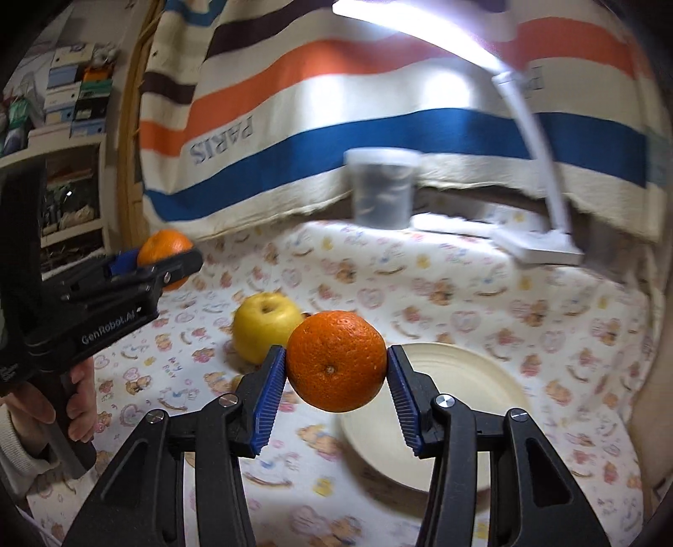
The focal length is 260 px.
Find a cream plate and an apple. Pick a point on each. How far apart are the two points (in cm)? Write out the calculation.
Cream plate: at (463, 379), depth ≈ 26.0 cm
Apple: at (263, 328), depth ≈ 26.0 cm
Gap across the image ≈ 23.3 cm
Depth gap = 26.0 - 26.0 = 0.0 cm
Distance = sqrt(gap across the image^2 + depth gap^2) = sqrt(23.3^2 + 0.0^2) = 23.3 cm
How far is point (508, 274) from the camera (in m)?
0.257
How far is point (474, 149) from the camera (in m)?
0.273
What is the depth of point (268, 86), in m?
0.288
